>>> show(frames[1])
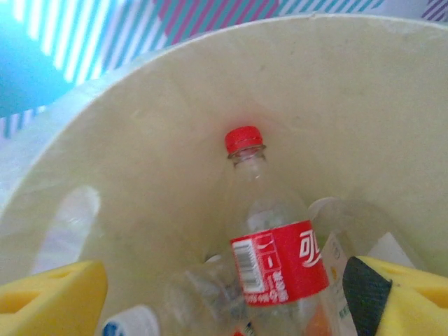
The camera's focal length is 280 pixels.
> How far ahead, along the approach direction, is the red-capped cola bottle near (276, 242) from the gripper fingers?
Close to 70 millimetres.
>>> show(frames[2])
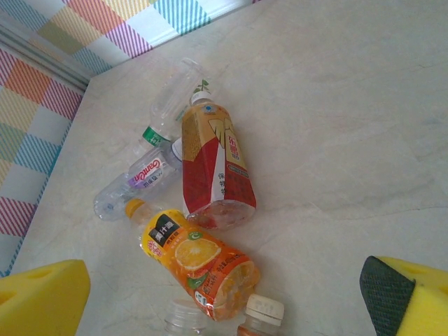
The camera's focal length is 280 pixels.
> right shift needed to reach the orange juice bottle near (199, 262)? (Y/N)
N
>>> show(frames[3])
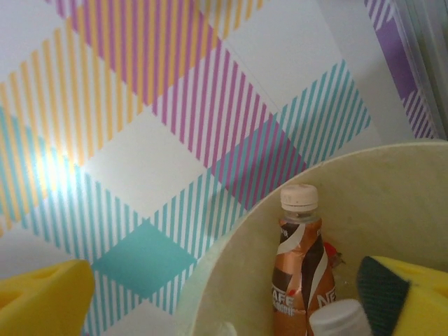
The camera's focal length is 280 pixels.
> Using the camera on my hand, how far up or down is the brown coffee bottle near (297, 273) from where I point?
113 millimetres down in the wrist view.
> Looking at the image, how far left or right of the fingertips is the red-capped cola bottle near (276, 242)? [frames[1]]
My estimate is 34 millimetres right.
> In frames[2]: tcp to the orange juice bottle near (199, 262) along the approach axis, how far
119 millimetres along the approach axis.
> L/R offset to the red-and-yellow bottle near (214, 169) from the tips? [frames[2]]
Roughly 9 millimetres left.
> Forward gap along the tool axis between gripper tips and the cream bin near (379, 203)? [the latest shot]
150 millimetres in the pointing direction.
